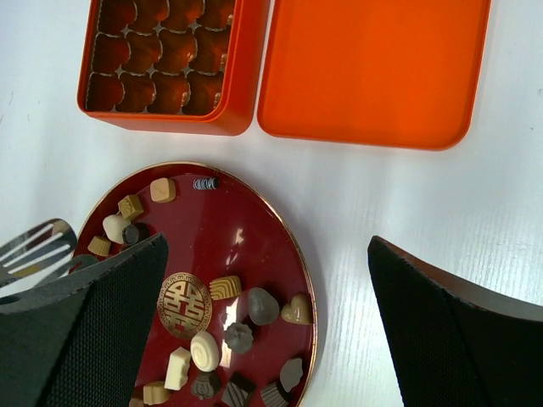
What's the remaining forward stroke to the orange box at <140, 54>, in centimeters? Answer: 25.9 centimeters
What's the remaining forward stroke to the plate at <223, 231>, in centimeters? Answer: 11.4 centimeters
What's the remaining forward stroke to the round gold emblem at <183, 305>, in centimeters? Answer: 5.9 centimeters
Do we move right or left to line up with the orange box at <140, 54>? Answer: left
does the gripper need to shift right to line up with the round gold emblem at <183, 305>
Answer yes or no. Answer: no
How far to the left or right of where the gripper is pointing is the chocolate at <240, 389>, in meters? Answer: left 0.027 meters
